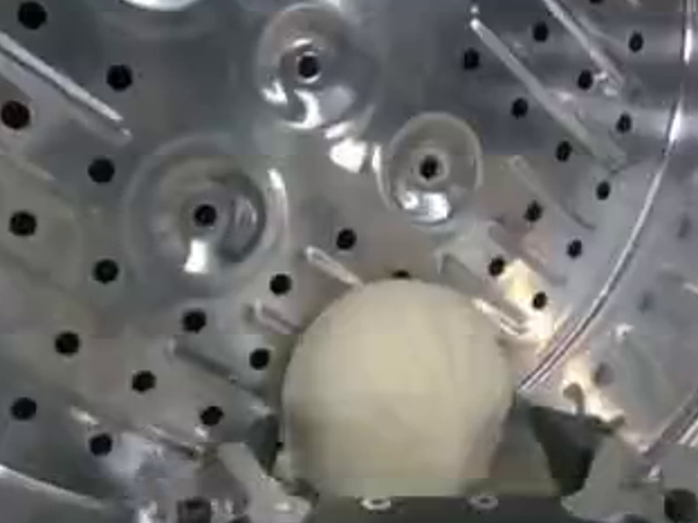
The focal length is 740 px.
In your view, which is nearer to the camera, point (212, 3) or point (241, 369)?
point (212, 3)

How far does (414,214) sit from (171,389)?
9.2 centimetres

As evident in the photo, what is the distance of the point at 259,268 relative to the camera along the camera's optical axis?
0.221 meters

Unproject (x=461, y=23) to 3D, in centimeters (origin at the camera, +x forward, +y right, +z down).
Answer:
(22.3, 3.5, -7.3)

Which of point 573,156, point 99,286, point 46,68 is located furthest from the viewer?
point 573,156

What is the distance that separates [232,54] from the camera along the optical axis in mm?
201

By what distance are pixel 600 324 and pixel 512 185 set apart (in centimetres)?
6.1

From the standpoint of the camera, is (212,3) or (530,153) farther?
(530,153)

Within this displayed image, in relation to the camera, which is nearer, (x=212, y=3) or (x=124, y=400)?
(x=212, y=3)

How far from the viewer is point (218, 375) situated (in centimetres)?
22.6

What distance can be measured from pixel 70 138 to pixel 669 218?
0.196m

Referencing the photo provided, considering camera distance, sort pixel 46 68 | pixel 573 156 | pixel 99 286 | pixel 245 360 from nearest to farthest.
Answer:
pixel 46 68 < pixel 99 286 < pixel 245 360 < pixel 573 156

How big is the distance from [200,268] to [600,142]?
0.145 meters

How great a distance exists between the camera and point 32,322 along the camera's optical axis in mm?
202

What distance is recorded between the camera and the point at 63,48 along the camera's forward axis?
18.6 centimetres

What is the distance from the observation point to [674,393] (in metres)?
0.223

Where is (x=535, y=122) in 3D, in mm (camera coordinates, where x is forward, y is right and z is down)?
(244, 63, -47)

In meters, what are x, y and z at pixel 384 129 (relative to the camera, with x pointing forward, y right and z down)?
(0.223, 0.011, -0.040)

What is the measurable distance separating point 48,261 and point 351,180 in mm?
88

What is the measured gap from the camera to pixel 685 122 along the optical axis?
0.836 feet

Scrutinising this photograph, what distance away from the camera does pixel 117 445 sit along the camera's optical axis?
219 mm

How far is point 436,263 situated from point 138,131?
10.3 centimetres

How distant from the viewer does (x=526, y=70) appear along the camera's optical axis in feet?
0.776
